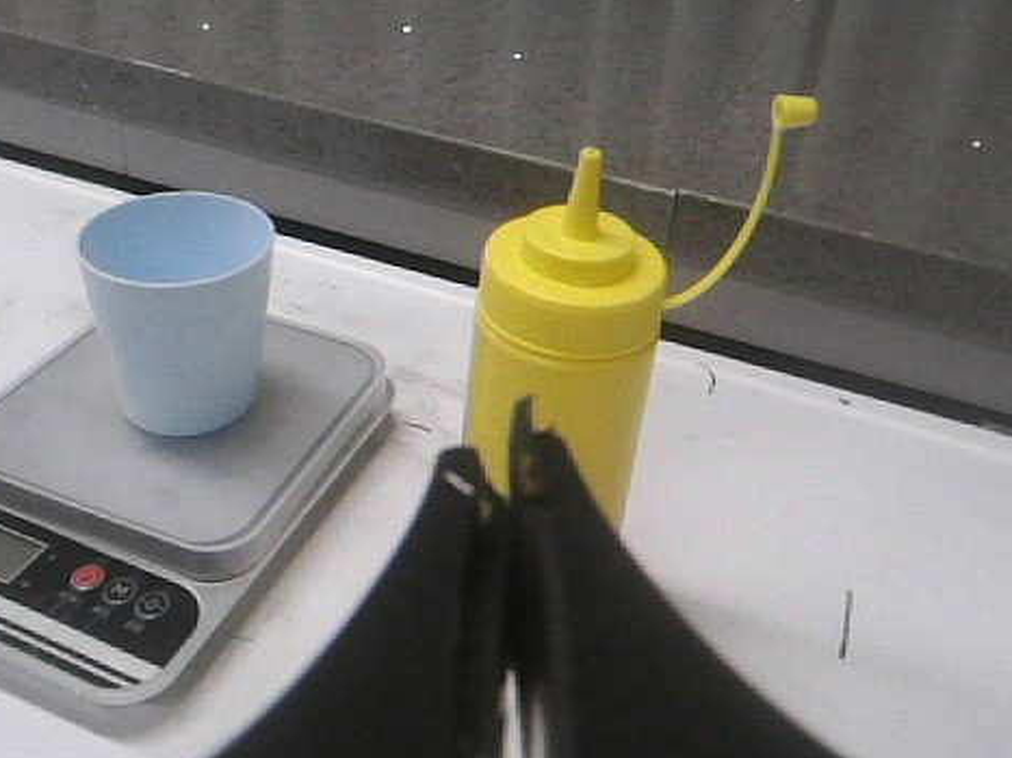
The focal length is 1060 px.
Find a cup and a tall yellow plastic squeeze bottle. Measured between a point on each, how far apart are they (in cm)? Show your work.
Cup: at (176, 263), depth ≈ 45.1 cm
Tall yellow plastic squeeze bottle: at (571, 291), depth ≈ 34.5 cm
Gap across the image ≈ 15.8 cm
Depth gap = 45.1 − 34.5 = 10.6 cm
Distance = √(gap across the image² + depth gap²) = √(15.8² + 10.6²) = 19.0 cm
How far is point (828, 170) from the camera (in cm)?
60.5
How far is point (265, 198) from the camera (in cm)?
67.2
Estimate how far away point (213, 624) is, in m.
0.39
